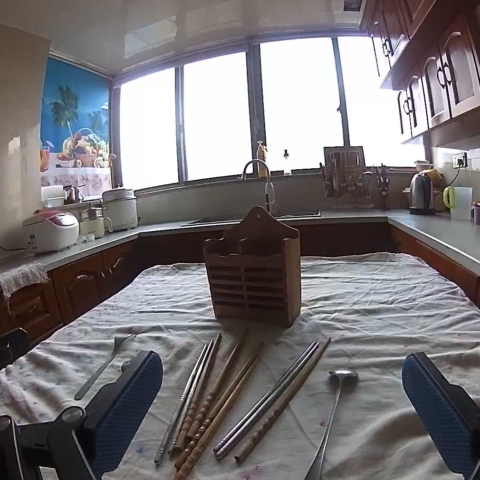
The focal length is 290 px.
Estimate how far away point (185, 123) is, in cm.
217.5
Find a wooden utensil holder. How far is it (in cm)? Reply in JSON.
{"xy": [254, 264], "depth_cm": 45.2}
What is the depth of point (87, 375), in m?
0.326
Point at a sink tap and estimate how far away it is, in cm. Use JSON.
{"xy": [270, 200], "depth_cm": 189.0}
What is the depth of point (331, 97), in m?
1.972
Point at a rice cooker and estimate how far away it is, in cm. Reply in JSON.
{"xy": [120, 202], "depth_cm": 181.0}
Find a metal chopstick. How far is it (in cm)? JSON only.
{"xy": [227, 442], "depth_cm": 22.8}
